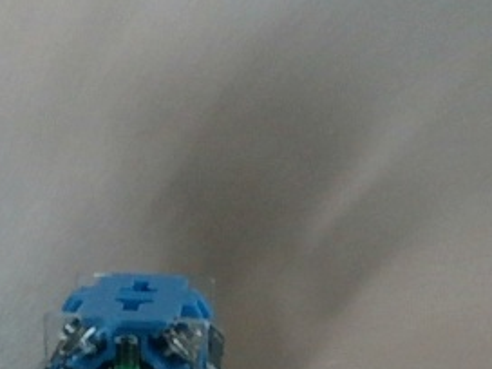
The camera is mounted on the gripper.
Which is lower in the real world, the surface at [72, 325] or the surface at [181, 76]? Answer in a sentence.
Of the surface at [72, 325] and the surface at [181, 76], the surface at [181, 76] is lower.
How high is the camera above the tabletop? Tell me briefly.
The lens's height over the tabletop is 186 millimetres.
